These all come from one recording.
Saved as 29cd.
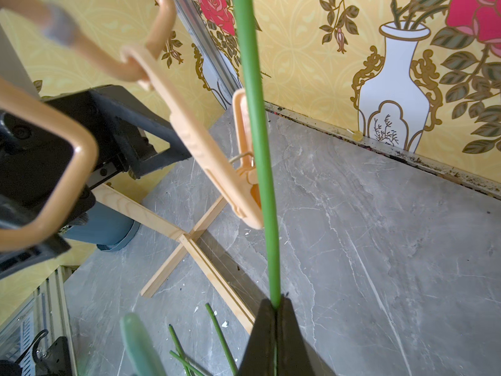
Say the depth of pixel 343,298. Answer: I'd say 321mm.
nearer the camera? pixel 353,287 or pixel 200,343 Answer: Pretty sure it's pixel 353,287.
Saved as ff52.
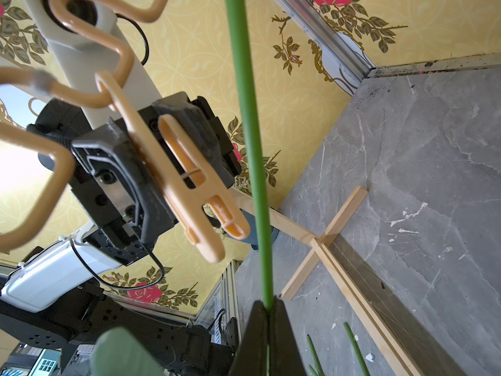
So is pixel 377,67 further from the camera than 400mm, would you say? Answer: yes
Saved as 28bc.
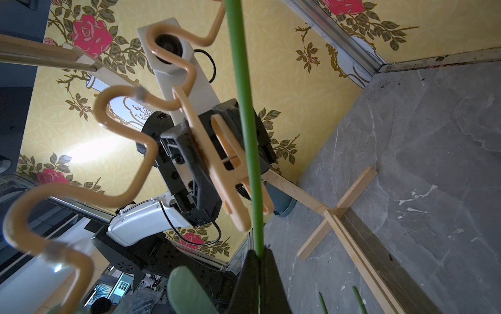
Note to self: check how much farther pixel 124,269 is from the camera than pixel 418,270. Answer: By about 152mm.
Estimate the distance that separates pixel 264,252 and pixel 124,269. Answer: Just about 489mm.
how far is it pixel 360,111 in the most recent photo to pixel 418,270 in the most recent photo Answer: It's about 422mm.
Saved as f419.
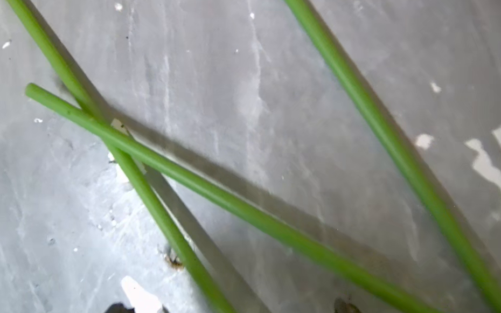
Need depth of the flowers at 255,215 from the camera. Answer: That's 113mm.
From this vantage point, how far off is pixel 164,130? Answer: Pixel 164,130 sits about 122mm away.
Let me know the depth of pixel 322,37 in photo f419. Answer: About 110mm.
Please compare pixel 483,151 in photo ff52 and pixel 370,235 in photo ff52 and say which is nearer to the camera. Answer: Pixel 483,151 in photo ff52, by the look of it.
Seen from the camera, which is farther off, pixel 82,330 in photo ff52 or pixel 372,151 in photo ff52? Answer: The more distant is pixel 372,151 in photo ff52.
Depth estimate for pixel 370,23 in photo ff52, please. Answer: 459mm from the camera.
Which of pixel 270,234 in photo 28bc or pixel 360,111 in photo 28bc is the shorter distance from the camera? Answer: Pixel 360,111 in photo 28bc is closest.
